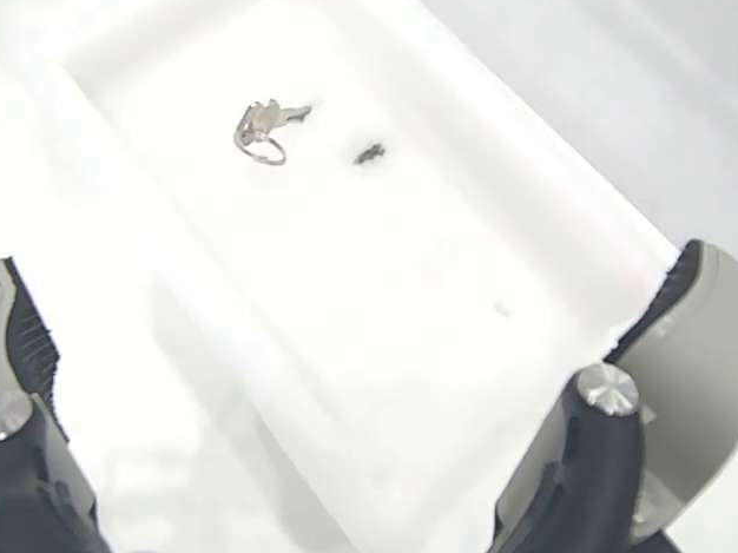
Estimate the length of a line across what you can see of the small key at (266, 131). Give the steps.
Physical size ≈ 3.0 cm
Opposite edges: (253, 159), (280, 105)
Apparent size = sqrt((280 - 253)^2 + (159 - 105)^2) = 60 px
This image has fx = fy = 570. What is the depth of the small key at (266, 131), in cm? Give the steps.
Depth = focal length * physical size / apparent size = 570 * 3.0 / 60 = 28.5 cm
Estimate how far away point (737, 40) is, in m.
1.064
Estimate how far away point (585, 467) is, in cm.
7.4
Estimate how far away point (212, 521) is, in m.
0.235
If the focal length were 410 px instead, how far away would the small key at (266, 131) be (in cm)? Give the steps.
Depth = focal length * physical size / apparent size = 410 * 3.0 / 60 = 20.5 cm
